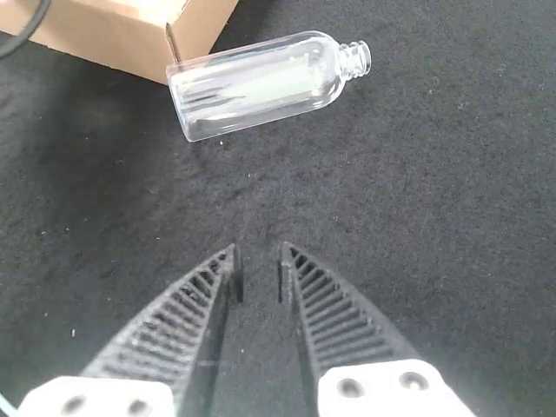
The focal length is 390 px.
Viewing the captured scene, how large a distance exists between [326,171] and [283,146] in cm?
2.9

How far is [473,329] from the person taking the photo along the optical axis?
19.1 cm

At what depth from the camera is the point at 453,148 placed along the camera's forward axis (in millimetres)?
228

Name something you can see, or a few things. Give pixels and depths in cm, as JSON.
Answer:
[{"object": "box", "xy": [113, 30], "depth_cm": 21.7}]

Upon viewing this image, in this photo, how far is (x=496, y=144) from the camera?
0.750 ft

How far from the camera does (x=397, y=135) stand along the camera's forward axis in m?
0.231

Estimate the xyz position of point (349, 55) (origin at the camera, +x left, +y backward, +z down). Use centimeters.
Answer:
(-3.5, -21.4, -8.4)

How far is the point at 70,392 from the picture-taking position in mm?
84

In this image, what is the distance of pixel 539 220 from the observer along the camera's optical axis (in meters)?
0.211

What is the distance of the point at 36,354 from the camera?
0.187m

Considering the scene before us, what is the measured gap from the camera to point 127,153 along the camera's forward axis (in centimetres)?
22.8

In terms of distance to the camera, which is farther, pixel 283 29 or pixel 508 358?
pixel 283 29

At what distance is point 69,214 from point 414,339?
19.1cm

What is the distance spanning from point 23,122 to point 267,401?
0.212 meters

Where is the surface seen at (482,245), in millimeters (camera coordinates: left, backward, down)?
(-104, -206, 19)

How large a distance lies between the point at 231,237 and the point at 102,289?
0.069 metres

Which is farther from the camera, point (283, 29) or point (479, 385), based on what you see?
point (283, 29)
